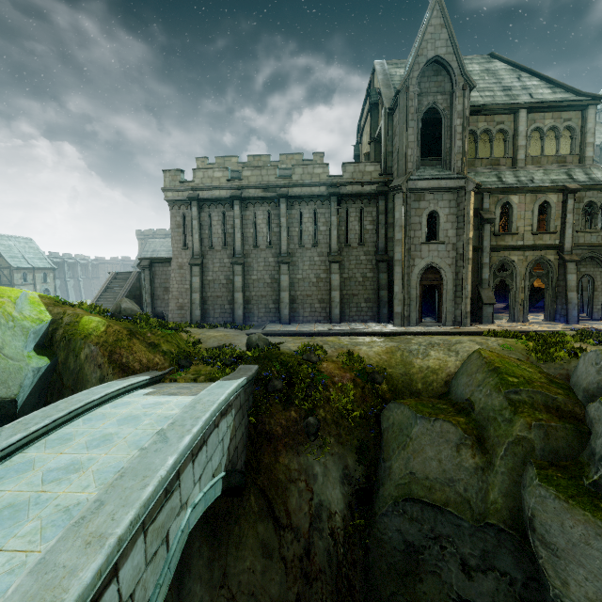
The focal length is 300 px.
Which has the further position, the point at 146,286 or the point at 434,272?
the point at 146,286

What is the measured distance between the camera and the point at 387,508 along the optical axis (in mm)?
9516

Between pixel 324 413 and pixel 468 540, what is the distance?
5255mm

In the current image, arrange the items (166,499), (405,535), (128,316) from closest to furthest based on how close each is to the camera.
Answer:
(166,499), (405,535), (128,316)

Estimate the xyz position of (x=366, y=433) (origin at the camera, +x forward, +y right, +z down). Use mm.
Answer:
(11312, 2457, 4967)

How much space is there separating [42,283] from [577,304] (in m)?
76.6

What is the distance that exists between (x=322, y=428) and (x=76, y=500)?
7813 mm

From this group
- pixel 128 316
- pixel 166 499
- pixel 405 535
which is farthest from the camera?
pixel 128 316

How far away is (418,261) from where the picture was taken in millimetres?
18578

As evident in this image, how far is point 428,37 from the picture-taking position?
57.0 ft

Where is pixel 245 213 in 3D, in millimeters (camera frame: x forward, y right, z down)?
(21078, -3919, -6093)

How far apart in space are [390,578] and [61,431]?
10.0 metres

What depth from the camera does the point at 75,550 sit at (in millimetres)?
3225

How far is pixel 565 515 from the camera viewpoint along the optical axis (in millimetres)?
6164

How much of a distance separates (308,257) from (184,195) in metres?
9.61

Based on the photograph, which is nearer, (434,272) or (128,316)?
(128,316)

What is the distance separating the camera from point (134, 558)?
3.94 m

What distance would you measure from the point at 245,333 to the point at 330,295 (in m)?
6.45

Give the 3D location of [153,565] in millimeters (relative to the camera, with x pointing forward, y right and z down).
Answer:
(4379, -2142, 3852)

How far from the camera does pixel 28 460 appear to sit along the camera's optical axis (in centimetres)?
529

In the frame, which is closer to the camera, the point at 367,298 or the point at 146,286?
the point at 367,298

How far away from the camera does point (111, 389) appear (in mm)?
7918

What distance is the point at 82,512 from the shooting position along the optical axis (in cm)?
372
